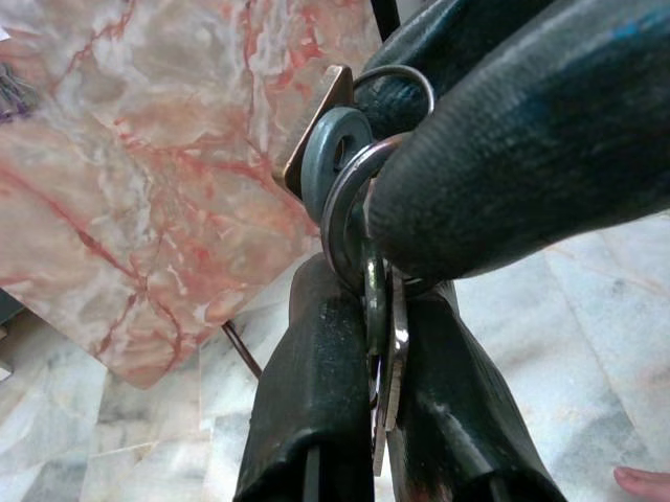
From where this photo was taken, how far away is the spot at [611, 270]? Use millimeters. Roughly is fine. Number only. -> 935
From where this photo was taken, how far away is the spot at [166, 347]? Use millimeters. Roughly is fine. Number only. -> 832
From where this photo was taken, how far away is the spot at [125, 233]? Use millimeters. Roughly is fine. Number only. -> 713
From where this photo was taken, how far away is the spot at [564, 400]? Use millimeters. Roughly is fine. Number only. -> 781
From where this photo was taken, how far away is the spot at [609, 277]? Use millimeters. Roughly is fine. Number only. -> 925
